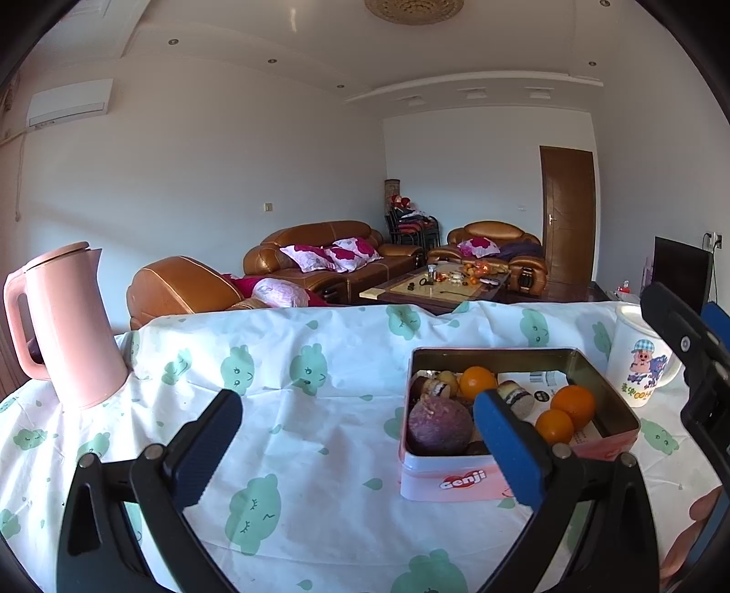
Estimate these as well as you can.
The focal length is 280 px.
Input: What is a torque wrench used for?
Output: A torque wrench is used to tighten bolts or nuts to a specific torque.
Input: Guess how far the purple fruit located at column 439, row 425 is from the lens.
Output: 16.2 cm
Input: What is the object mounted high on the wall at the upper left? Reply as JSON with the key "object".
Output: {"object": "air conditioner"}
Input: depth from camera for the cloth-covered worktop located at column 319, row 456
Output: 20.4 cm
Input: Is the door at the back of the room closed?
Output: Yes, the door at the back is closed.
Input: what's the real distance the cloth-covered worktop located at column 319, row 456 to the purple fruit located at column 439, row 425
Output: 10.3 cm
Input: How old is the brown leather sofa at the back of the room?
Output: I can't tell the sofa's age from the photo.
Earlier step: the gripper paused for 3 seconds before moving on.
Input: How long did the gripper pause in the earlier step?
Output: 3 seconds
